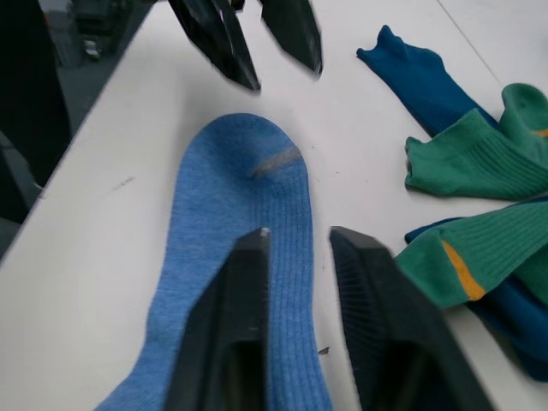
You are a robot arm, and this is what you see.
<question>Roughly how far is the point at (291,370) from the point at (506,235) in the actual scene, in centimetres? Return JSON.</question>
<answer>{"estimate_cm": 13.2}</answer>
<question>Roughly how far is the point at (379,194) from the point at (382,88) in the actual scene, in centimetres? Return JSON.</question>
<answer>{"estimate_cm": 14.1}</answer>
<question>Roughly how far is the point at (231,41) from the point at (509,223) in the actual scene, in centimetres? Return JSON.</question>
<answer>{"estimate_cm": 17.1}</answer>
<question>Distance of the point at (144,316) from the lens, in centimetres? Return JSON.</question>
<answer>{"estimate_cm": 16.1}</answer>
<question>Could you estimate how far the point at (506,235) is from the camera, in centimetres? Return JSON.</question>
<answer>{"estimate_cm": 17.4}</answer>
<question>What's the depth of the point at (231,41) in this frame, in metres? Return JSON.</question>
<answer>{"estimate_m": 0.140}</answer>
